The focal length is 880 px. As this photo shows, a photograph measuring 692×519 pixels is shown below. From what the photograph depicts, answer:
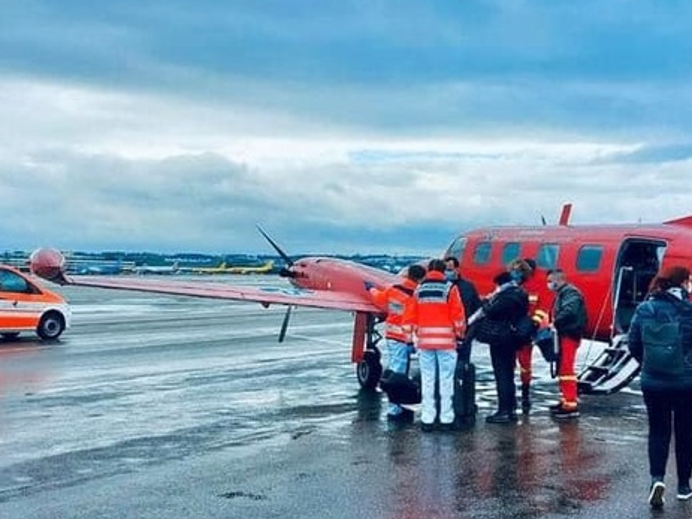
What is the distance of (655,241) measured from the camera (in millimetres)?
13516

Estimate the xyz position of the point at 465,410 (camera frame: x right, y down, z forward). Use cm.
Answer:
(154, 195, 1119)

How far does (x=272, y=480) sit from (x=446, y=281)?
3.76 m

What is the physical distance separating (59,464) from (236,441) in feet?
6.39

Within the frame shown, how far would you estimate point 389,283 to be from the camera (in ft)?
52.9

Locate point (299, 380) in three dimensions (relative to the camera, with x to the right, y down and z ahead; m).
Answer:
(-0.81, 2.14, 15.43)

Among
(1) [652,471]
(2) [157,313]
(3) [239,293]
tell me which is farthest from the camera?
(2) [157,313]

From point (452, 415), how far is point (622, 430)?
2.14 metres

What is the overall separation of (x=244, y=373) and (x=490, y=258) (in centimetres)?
511

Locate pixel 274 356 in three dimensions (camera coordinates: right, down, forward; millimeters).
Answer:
(-1597, 2185, 19685)

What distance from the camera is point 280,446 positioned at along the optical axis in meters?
9.63

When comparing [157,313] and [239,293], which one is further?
[157,313]

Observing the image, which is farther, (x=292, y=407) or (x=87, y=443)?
(x=292, y=407)

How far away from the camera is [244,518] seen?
6853 millimetres

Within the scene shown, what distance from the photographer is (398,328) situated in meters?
11.5

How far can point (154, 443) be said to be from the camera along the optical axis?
9.79 m

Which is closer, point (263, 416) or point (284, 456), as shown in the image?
point (284, 456)

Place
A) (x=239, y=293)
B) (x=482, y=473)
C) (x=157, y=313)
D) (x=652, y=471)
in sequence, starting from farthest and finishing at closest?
(x=157, y=313) > (x=239, y=293) > (x=482, y=473) > (x=652, y=471)

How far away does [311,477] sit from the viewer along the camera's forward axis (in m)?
8.17

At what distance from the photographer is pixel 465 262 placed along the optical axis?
1705cm

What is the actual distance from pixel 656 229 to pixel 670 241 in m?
0.56

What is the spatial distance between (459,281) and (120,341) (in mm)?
14040

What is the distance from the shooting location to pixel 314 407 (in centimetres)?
1240
